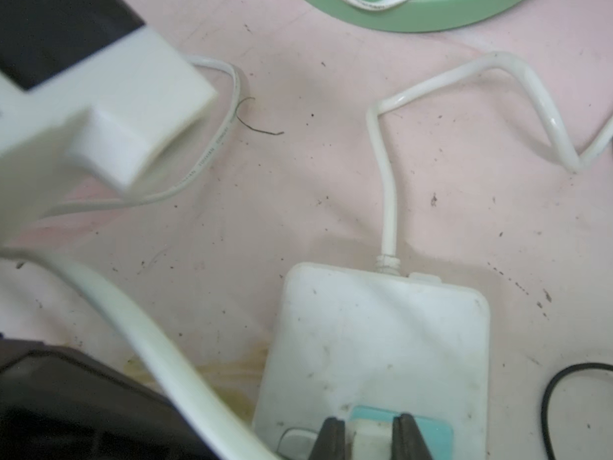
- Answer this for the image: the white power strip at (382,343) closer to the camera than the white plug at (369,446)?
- no
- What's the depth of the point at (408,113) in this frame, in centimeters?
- approx. 18.0 cm
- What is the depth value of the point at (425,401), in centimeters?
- approx. 10.5 cm
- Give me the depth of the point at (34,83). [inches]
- approx. 3.0 in
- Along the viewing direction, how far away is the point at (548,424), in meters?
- approx. 0.118 m
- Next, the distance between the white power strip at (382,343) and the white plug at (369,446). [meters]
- approx. 0.039 m
